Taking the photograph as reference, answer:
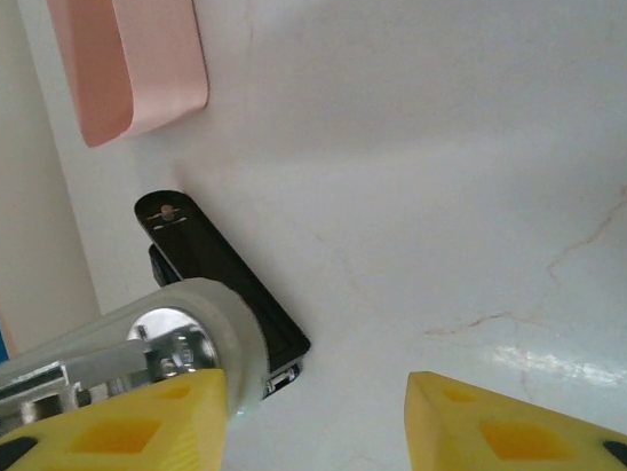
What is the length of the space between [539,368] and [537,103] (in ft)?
0.244

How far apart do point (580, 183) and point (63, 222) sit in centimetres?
75.5

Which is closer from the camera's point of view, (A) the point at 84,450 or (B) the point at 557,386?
(A) the point at 84,450

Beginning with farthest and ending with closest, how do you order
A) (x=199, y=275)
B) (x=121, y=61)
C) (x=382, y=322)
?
(x=121, y=61)
(x=199, y=275)
(x=382, y=322)

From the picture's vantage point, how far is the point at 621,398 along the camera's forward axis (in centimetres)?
11.5

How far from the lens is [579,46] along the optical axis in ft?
0.336

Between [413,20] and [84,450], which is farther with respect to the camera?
[413,20]

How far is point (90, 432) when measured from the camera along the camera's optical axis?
0.068 m

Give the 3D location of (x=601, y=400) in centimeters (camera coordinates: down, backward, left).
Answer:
(4.4, -11.9, -7.6)

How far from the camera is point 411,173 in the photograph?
15.0 cm

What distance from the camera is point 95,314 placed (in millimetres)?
735

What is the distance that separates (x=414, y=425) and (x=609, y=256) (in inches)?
2.55

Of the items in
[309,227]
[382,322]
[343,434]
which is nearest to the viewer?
[382,322]

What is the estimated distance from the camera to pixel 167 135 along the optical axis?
0.303 meters

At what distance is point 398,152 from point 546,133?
0.162 ft

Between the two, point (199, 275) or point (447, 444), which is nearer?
point (447, 444)

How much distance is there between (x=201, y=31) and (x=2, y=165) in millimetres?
588

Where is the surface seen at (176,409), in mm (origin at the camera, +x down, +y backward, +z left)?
(28, -72, 22)

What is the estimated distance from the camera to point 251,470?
0.338 metres

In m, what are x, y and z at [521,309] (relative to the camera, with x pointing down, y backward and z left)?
(0.022, -0.131, -0.060)

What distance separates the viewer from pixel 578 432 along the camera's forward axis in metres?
0.066

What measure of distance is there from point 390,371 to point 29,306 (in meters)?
0.680

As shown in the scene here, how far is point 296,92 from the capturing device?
186 mm
